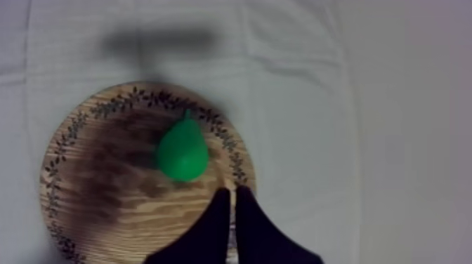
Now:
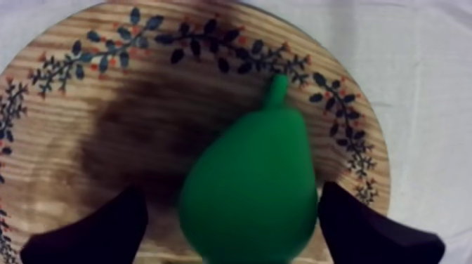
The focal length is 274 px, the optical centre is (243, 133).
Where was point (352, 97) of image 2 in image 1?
[217, 115]
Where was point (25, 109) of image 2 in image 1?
[86, 123]
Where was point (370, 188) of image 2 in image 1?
[237, 156]
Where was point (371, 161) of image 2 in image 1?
[234, 142]
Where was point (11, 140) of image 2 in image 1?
[75, 138]
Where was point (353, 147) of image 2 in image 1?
[223, 137]
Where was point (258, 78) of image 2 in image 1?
[179, 111]
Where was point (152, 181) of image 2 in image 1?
[139, 156]
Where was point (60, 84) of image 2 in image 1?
[104, 114]
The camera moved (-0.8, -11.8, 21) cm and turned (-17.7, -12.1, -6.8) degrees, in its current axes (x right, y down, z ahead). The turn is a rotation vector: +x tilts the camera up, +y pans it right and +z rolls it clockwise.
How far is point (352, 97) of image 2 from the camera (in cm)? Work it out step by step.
Match in image 1: (217, 115)
Lens distortion: too large to triangulate
Depth by eye ≈ 14.0 cm
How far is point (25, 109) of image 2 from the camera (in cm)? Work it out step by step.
Match in image 1: (86, 123)
Lens distortion: too large to triangulate
Depth by eye ≈ 11.3 cm
